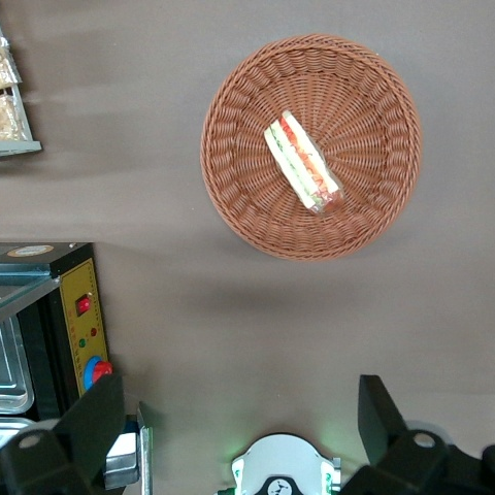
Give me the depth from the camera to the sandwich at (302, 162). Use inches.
Roughly 19.5 inches from the viewpoint.
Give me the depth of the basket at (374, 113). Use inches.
Roughly 21.7 inches from the viewpoint.
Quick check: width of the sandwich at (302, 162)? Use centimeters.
5.1 centimeters
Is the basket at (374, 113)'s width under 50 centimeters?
yes
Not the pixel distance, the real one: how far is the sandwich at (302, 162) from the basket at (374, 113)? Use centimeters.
Approximately 14.2 centimeters.
